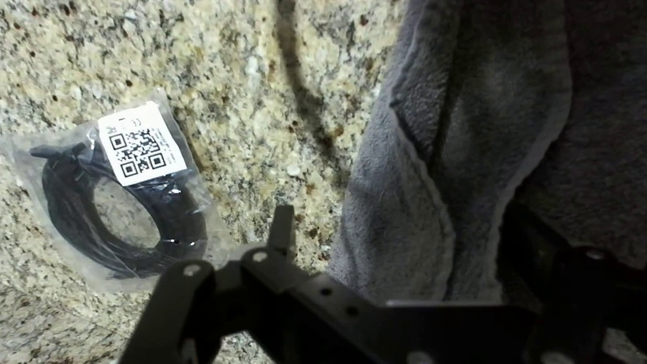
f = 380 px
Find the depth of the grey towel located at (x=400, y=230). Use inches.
8.3 in
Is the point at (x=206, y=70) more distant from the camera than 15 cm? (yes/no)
yes
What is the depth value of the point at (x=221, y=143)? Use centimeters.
28.1 cm
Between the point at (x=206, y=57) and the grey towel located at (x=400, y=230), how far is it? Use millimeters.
168 mm
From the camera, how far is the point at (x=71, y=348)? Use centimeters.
41.1 cm
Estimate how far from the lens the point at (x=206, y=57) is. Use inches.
10.0 in
